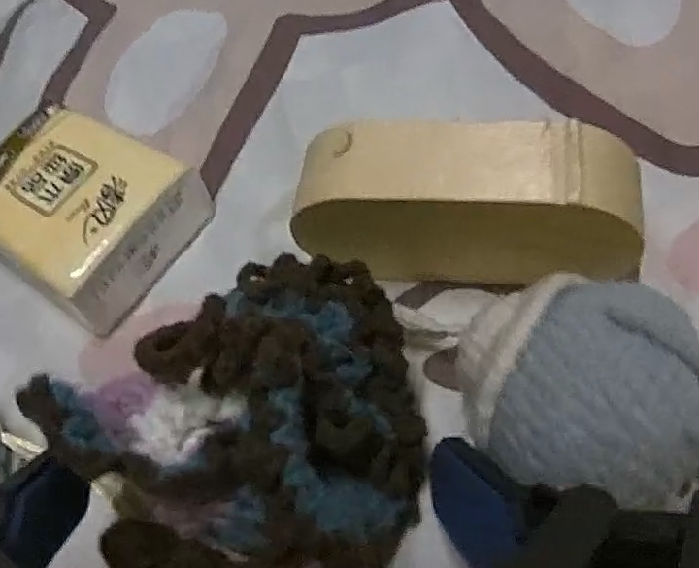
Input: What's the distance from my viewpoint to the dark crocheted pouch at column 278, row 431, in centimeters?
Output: Somewhere near 11.6 centimeters.
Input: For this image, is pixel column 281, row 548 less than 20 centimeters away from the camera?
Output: Yes.
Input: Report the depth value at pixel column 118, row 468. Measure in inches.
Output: It's 4.4 inches away.
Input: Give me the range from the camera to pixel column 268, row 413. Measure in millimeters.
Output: Maybe 117 millimeters.
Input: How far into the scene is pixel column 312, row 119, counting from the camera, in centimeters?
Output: About 22.7 centimeters.
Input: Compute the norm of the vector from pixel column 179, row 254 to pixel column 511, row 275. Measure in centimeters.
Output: I get 9.7 centimeters.
